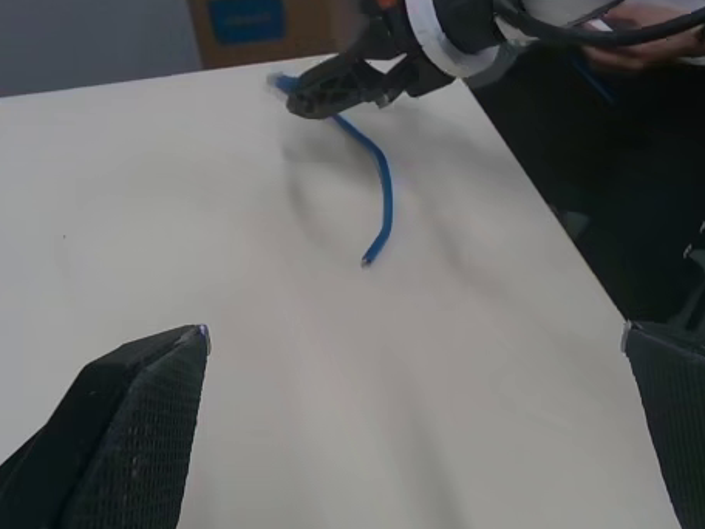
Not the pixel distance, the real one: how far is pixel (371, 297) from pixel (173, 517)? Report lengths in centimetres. Somewhere around 21.7 cm.
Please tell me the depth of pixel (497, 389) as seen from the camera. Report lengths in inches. About 9.5 in from the camera.
